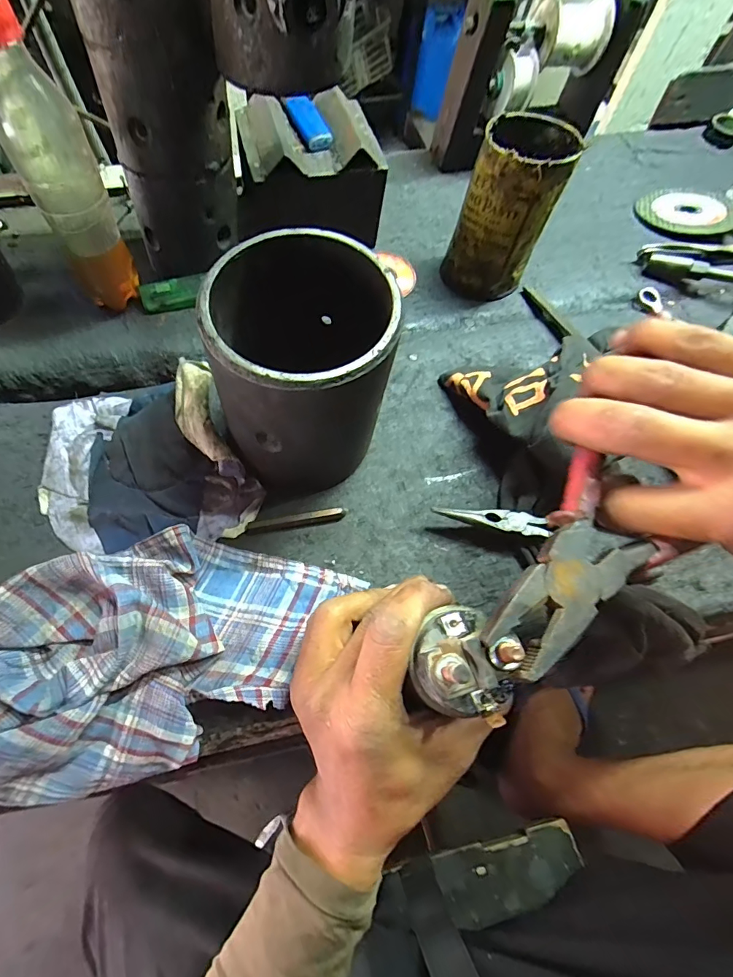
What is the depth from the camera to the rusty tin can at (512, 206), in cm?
38.0
